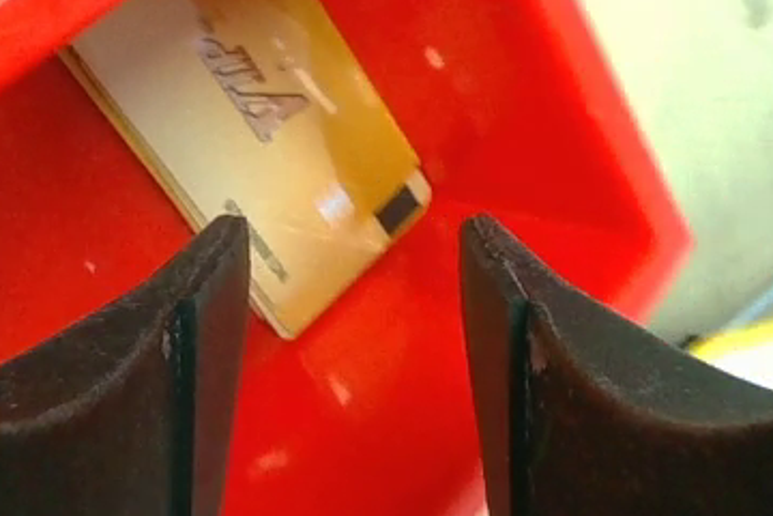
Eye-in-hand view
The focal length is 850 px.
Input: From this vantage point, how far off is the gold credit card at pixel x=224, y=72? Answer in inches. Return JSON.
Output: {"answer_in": 7.6}
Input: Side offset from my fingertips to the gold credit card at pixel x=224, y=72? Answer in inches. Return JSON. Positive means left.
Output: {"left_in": 1.2}
